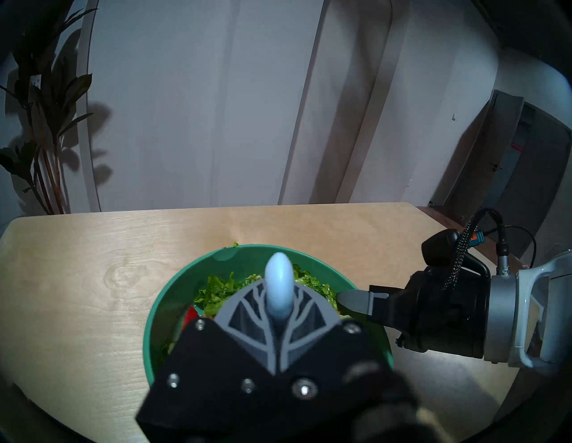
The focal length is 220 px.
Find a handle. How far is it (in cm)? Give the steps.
Pixel: (278, 272)
Edges: (266, 288), (294, 285)
Apparent span = √((294 − 266)² + (288 − 285)²) = 28 px
True span ≈ 1.3 cm
Distance from the camera = focal length × true span ÷ apparent span = 220 × 1.3 ÷ 28 = 10.2 cm
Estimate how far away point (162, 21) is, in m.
0.967
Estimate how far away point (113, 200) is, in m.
1.398
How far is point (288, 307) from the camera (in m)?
0.097
